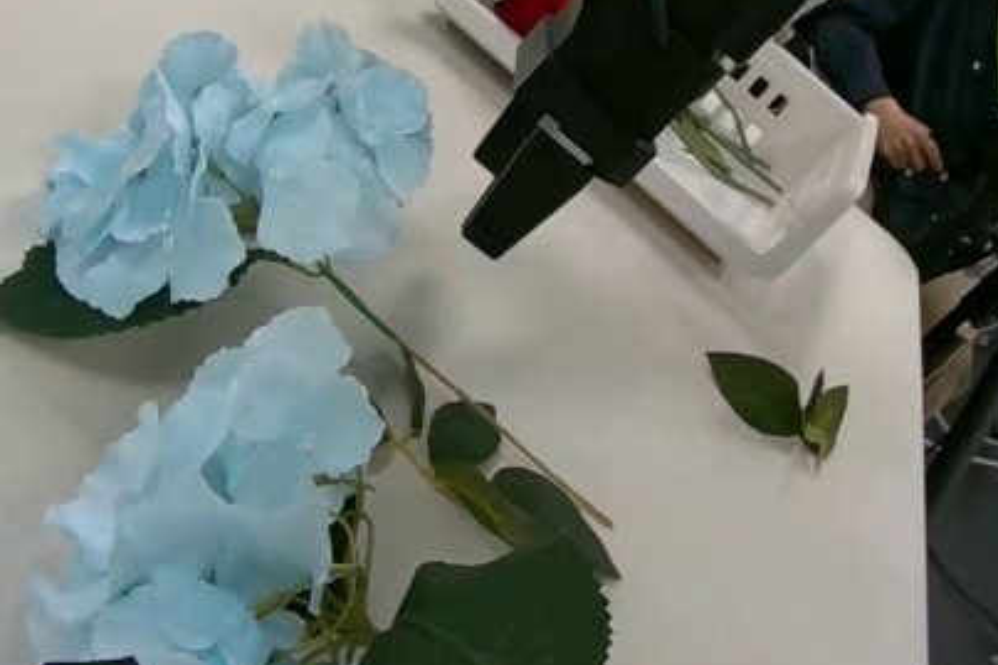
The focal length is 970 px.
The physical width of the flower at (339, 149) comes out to 0.067m.
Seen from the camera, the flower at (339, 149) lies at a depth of 0.372m.
